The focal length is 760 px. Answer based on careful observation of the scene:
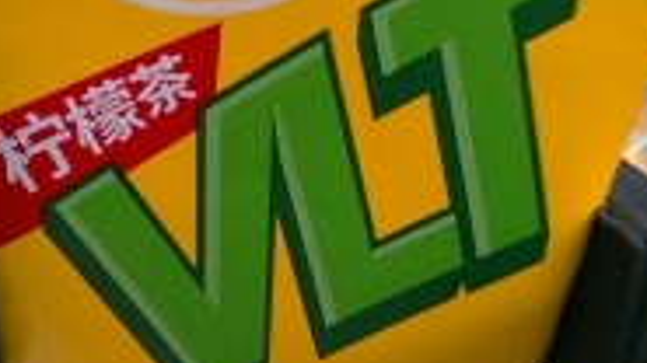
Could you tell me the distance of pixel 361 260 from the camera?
77 mm

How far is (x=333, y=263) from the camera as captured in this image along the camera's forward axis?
7.7 cm

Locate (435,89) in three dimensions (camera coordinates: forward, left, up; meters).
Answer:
(0.070, -0.010, 0.008)

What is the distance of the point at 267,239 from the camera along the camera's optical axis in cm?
7.3

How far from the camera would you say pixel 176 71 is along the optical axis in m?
0.063

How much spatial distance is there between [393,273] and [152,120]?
1.17 inches

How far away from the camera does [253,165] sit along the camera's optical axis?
0.069 metres

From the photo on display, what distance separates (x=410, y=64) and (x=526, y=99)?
1.2cm

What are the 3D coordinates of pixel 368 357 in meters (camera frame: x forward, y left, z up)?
(0.084, -0.005, -0.019)

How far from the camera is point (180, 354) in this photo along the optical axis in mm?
79

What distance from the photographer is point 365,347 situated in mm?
83

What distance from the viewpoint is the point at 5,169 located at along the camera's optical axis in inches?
2.56

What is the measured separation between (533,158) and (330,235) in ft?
0.067

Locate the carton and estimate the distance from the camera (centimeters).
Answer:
(288,127), 6.8 centimeters
